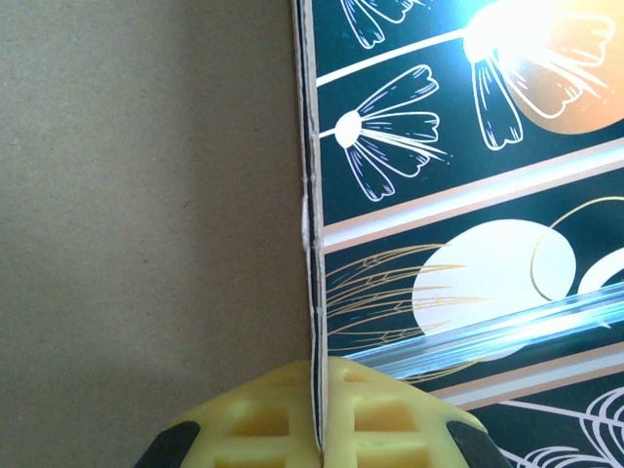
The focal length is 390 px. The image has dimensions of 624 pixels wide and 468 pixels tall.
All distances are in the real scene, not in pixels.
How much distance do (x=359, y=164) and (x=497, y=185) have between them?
0.615 feet

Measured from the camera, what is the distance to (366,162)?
46.7cm

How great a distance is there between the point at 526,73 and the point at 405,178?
174 mm

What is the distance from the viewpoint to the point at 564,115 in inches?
17.87

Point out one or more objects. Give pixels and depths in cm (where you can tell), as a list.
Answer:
- wall [468, 146]: 46.6 cm
- paper box [146, 195]

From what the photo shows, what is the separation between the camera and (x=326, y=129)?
0.442 meters

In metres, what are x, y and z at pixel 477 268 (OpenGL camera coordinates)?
(0.245, -0.045, -0.568)

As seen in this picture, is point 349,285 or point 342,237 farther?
point 349,285

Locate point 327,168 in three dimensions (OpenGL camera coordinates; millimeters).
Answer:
(19, 85, -468)

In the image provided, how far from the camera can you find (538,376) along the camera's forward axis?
22.27 inches

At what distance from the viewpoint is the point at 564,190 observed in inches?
20.01

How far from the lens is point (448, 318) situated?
0.618 metres

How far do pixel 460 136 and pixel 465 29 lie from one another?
11.5 centimetres

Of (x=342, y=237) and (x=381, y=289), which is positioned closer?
(x=342, y=237)

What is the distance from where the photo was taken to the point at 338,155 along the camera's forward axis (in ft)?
1.509

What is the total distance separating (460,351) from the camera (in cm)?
62.1

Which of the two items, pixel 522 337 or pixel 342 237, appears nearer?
pixel 342 237

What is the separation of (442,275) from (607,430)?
10.92 inches
